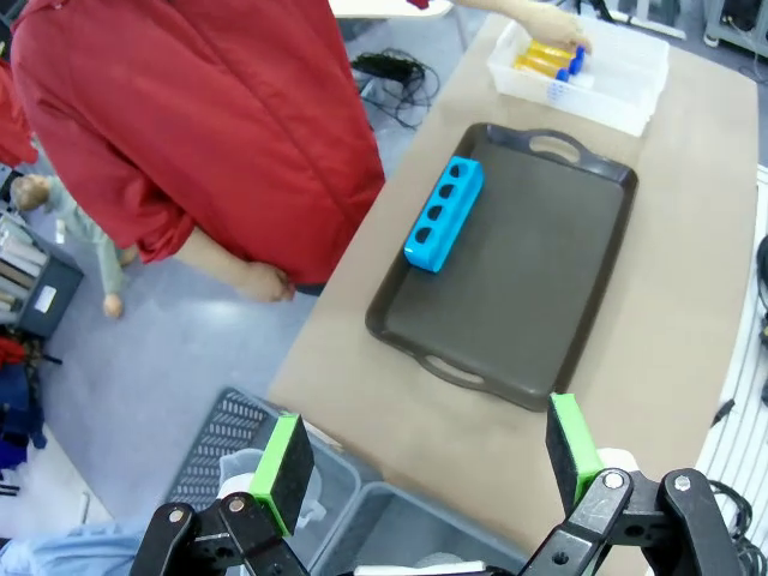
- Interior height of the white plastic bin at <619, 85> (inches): 3 inches
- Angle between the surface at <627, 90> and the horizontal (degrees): 2°
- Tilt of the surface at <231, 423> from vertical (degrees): 3°
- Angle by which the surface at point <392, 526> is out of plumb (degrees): 89°
